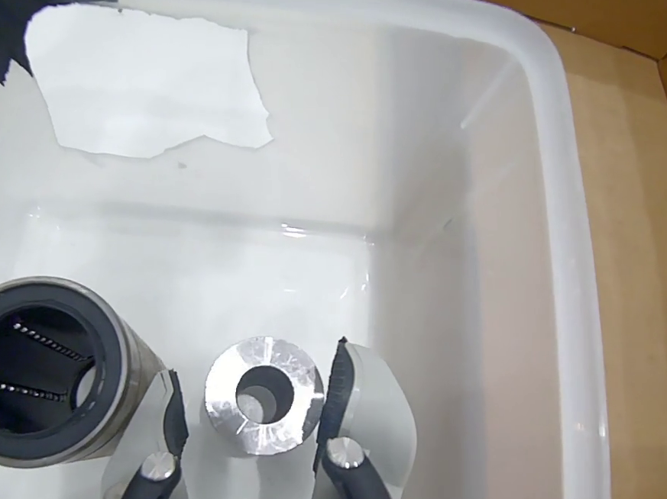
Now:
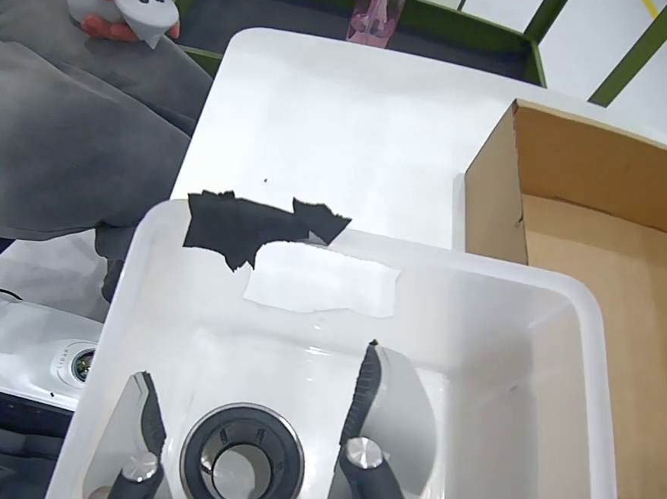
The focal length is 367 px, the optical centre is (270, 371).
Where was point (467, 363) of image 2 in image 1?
[395, 214]
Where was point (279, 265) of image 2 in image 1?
[70, 64]
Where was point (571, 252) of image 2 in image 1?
hidden
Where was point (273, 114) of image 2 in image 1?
out of view
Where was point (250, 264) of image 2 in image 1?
[21, 65]
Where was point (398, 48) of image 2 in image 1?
out of view
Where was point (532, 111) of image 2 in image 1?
out of view
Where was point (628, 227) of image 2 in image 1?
[596, 48]
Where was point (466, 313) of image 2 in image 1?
[372, 118]
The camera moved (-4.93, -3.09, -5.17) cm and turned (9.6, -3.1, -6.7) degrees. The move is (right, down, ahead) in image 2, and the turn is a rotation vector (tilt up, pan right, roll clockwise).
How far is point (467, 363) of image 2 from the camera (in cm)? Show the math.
In image 1: (395, 214)
Lens distortion: small
With the camera's turn undone = (395, 214) rotated by (-9.6, 3.1, 6.7) degrees = (424, 296)
Disparity in y = 296 - 363 = -67 px
Pixels from centre = 296 - 371 = -75 px
Depth = (focal length · move down - pixels from centre · move ahead) / disparity = (367 · (-3.09) - (-75) · (-5.17)) / (-67) = (-1134.03 - 387.75) / (-67) = -1521.78 / (-67) = 22.7 cm
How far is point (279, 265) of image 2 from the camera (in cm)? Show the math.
In image 1: (70, 64)
Lens distortion: too large to triangulate
Depth ≈ 17.5 cm
